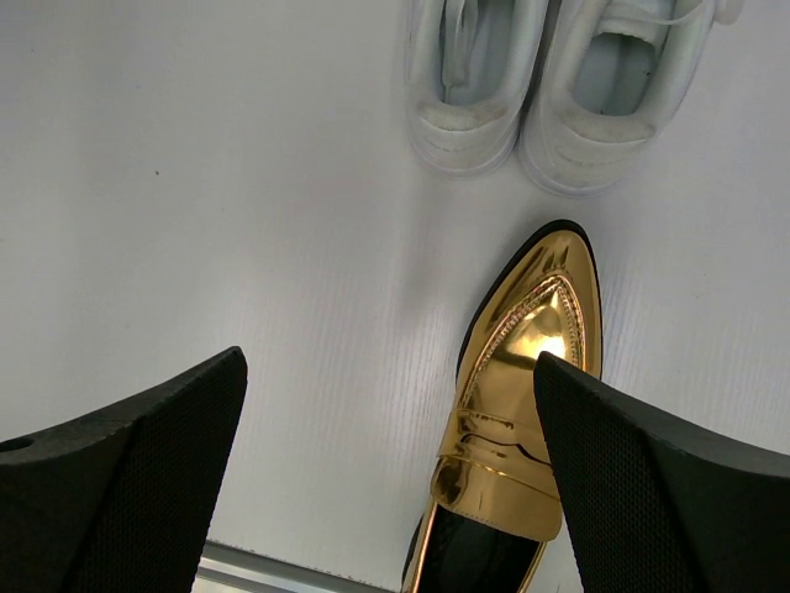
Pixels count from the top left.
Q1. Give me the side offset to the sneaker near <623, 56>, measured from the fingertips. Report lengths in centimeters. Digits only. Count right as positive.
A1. 13.9

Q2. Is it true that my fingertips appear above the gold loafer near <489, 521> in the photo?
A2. yes

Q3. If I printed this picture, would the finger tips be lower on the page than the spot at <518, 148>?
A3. yes

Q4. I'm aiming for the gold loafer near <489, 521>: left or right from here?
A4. right

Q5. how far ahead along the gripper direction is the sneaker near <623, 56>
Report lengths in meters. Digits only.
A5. 0.214

